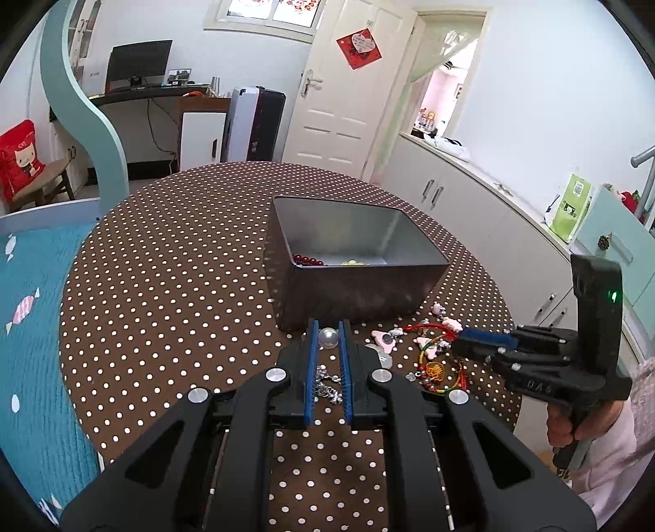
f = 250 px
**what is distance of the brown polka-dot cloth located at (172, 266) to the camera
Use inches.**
Around 8.0 inches

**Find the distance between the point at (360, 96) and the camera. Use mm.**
Around 1861 millimetres

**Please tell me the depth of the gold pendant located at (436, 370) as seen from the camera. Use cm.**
Around 19.1 centimetres

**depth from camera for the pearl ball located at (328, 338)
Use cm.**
Around 11.4 centimetres

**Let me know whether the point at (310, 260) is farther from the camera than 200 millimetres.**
Yes

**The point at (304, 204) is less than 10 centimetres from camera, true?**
No

